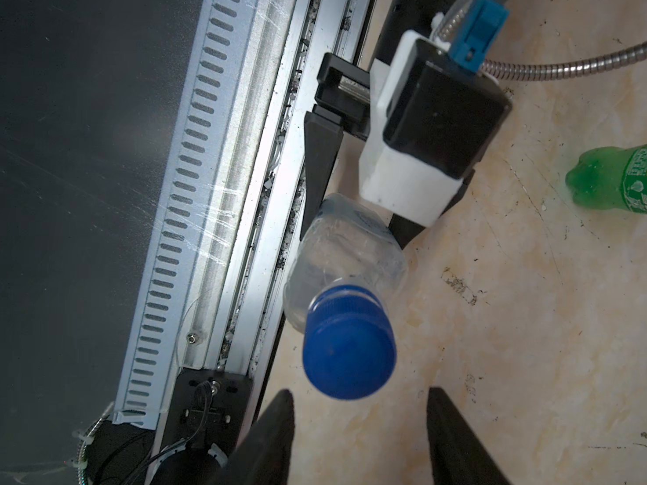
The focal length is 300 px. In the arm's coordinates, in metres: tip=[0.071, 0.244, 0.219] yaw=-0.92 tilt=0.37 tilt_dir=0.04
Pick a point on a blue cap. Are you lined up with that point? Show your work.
Blue cap: at (349, 345)
Going straight down, the gripper lands at: (360, 400)
Gap right in the picture ≈ -0.003 m
Gap up in the picture ≈ 0.020 m
Picture right, in the arm's axes = (cos(yaw), sin(yaw)) = (cos(-0.92), sin(-0.92)) = (0.606, -0.796)
Picture up, in the arm's axes = (-sin(yaw), cos(yaw)) = (0.796, 0.606)
Move = gap right · picture right + gap up · picture up = -0.003 · (0.606, -0.796) + 0.020 · (0.796, 0.606) = (0.014, 0.015) m
Target = tip + move = (0.071, 0.244) + (0.014, 0.015) = (0.085, 0.259) m
Length of the move = √(0.014² + 0.015²) = 0.021 m
Lined up (within 0.02 m)? 0.021 ≥ 0.02, so no
